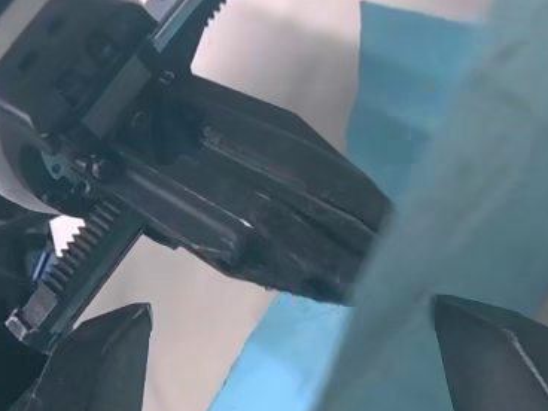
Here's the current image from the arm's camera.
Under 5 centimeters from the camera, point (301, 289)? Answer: No.
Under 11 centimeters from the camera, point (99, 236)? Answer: No.
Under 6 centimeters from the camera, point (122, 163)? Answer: No.
